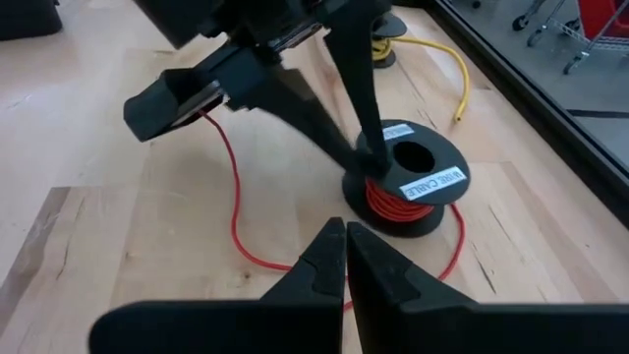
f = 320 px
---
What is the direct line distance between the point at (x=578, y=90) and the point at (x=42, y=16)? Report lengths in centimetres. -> 277.4cm.
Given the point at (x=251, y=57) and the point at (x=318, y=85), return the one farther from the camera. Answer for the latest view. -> The point at (x=318, y=85).
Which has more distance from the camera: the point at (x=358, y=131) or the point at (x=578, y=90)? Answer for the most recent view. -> The point at (x=578, y=90).
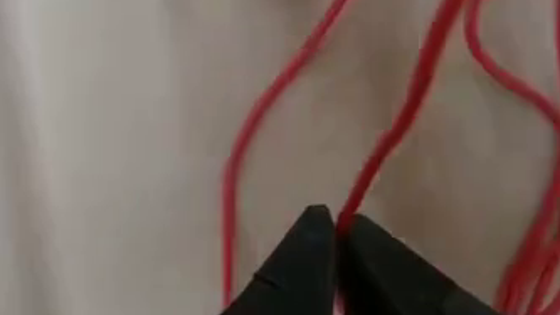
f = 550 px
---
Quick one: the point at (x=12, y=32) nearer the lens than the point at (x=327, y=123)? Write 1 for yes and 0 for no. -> 0
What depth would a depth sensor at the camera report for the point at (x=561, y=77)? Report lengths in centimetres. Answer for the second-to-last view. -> 223.9cm.
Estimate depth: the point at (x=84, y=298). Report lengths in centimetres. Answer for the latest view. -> 14.8cm.
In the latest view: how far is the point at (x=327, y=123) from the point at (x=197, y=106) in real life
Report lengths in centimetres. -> 3.2cm.
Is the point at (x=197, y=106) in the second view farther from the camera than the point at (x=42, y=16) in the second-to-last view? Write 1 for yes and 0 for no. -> 0
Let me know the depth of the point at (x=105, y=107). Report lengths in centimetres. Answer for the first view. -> 21.9cm.
